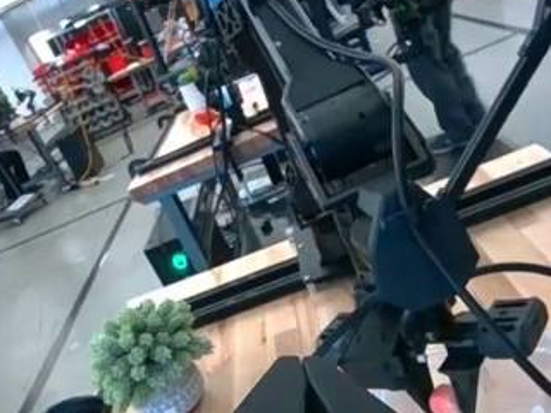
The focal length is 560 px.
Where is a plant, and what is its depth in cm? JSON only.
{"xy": [145, 346], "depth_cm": 61.3}
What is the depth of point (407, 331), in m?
0.399
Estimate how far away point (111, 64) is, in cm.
512.0
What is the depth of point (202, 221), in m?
1.931
